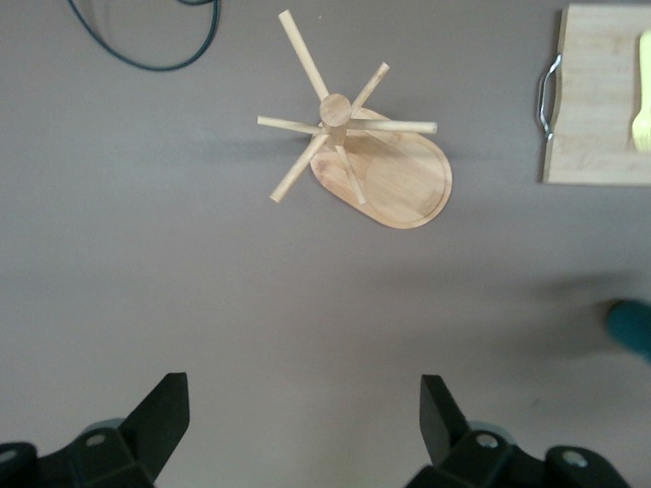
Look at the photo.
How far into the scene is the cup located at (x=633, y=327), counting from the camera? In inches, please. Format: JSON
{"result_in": 21.5}
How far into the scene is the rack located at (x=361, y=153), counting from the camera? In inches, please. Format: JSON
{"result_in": 22.6}
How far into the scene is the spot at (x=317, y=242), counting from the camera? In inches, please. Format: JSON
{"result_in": 23.8}
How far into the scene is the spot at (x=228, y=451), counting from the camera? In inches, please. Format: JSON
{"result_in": 26.3}
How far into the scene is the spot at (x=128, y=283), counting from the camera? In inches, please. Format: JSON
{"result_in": 24.3}
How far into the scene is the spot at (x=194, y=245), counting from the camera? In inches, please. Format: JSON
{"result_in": 23.9}
